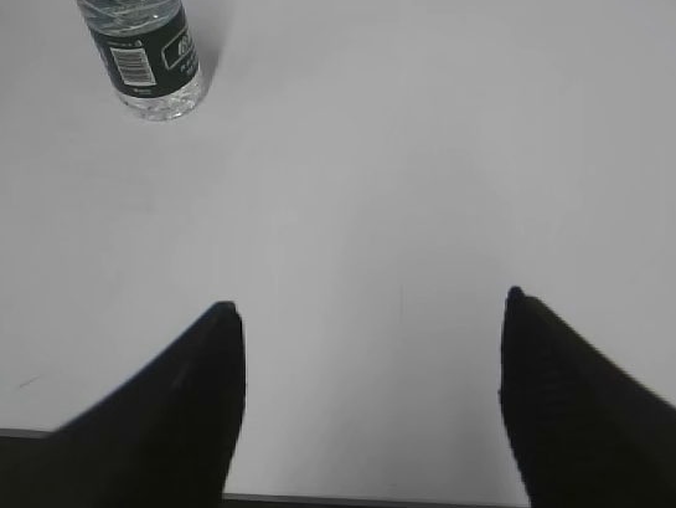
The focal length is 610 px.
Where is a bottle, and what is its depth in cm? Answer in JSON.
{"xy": [139, 26], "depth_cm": 37.1}
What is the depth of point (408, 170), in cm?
42.4
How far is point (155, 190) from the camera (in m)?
0.41
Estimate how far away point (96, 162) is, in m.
0.42
